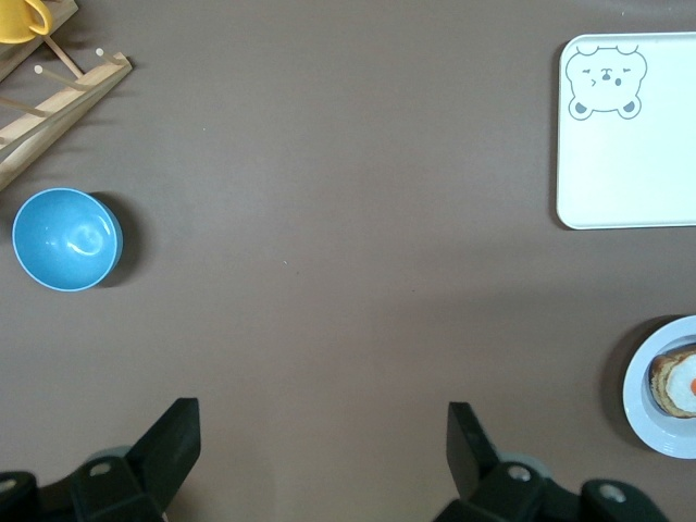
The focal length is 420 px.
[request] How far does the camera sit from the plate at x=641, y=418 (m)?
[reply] I'd estimate 0.620 metres.
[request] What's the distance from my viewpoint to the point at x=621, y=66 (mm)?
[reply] Looks like 589 millimetres.
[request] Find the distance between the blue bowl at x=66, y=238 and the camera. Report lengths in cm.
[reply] That's 58.6 centimetres.
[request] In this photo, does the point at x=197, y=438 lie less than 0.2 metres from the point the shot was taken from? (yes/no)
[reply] yes
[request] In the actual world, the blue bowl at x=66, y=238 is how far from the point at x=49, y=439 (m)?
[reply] That's roughly 0.309 metres.
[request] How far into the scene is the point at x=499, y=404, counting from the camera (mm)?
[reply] 641 millimetres or so.
